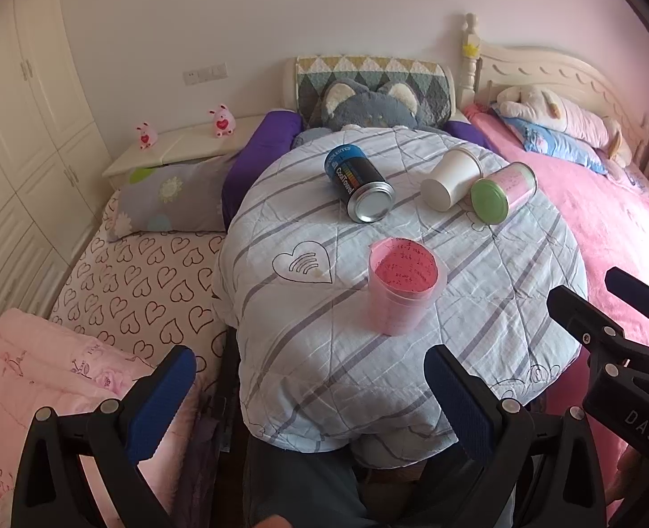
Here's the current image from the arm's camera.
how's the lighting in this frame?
bright, soft and fairly even
Range to the blue-black can at 359,183, in metres?
0.318
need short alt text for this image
Black grippers reach toward cans and cups on a quilted round surface in a bedroom.
Depth estimate for the heart-print sheet at 135,287, please. (in metres)
0.843
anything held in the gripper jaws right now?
no, they look empty
How far does the pink cup at 401,287 sit from the green-lidded pink canister at 501,189, in metres?
0.227
How far is the blue-black can at 359,183 from the grey plush toy at 367,103, in metres?
0.796
